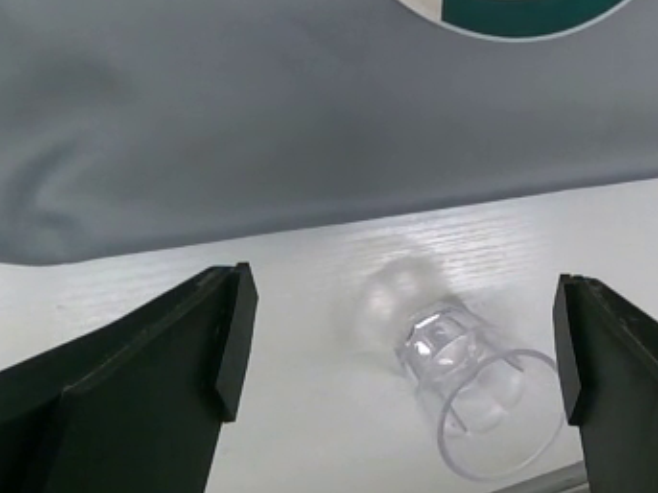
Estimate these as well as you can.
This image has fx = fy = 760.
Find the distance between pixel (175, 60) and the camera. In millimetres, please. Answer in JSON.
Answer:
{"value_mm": 300}
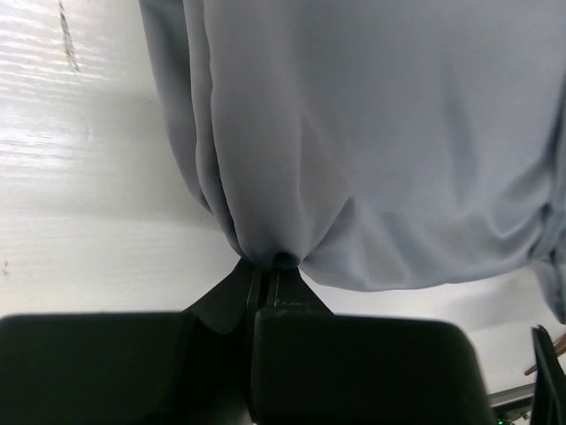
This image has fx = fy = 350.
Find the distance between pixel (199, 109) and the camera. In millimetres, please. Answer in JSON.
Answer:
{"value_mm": 118}
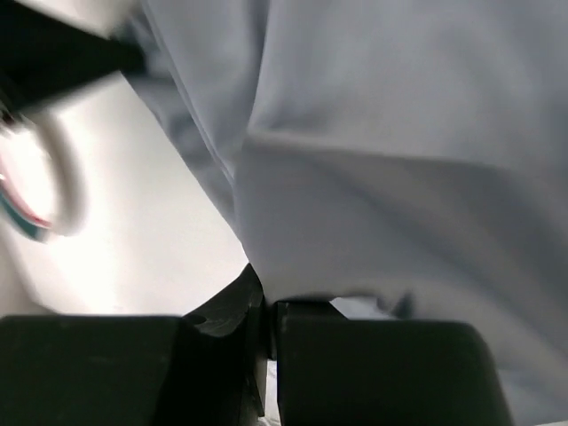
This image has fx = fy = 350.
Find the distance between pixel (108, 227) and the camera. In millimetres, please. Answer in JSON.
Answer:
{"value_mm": 365}
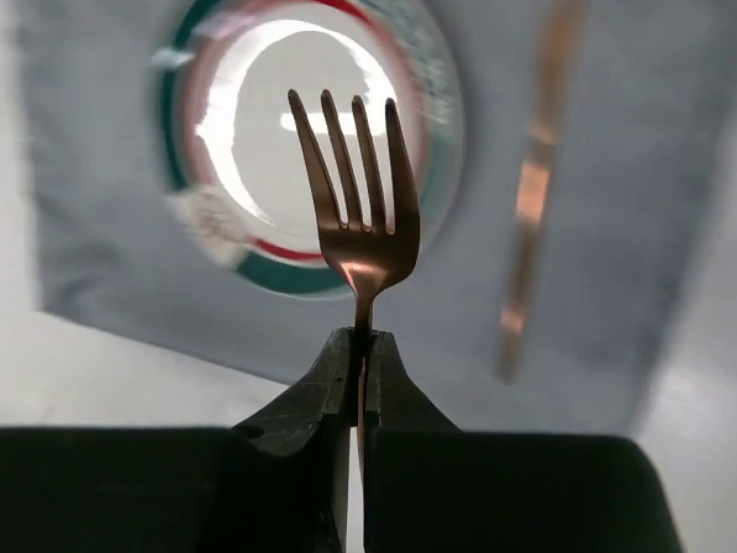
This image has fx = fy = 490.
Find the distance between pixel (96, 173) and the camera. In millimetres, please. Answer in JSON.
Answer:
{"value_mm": 372}
